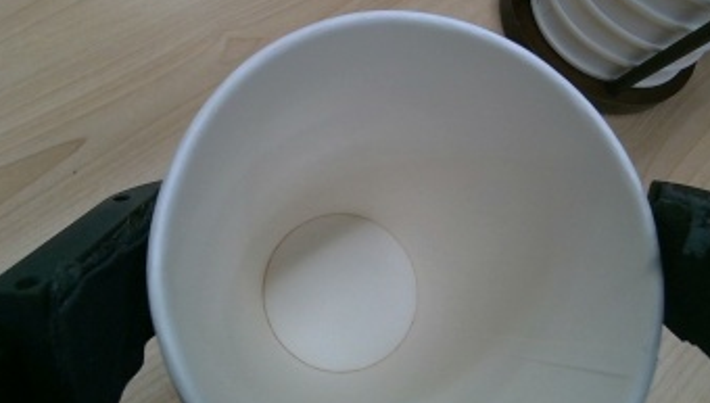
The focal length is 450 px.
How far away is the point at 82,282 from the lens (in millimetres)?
63

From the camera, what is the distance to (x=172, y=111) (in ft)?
0.613

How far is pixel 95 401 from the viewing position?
0.218ft

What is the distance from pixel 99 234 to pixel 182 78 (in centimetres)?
13.9

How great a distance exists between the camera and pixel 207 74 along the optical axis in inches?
7.63

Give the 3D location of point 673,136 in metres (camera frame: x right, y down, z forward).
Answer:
(0.163, -0.033, 0.227)

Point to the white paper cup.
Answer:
(399,251)

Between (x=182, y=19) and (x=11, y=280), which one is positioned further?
(x=182, y=19)

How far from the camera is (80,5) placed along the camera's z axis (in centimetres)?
19.3

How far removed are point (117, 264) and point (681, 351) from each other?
22.5 centimetres

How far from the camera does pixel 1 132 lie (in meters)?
0.173

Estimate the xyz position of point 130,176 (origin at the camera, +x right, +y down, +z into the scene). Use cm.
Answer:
(-8.7, -1.0, 17.7)

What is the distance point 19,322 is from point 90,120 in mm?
146

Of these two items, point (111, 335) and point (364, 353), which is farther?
point (364, 353)

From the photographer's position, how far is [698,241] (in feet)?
0.238

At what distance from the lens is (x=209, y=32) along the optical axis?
19.9 centimetres

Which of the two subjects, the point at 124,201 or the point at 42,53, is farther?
the point at 42,53

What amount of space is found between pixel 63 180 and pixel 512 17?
21.0 centimetres
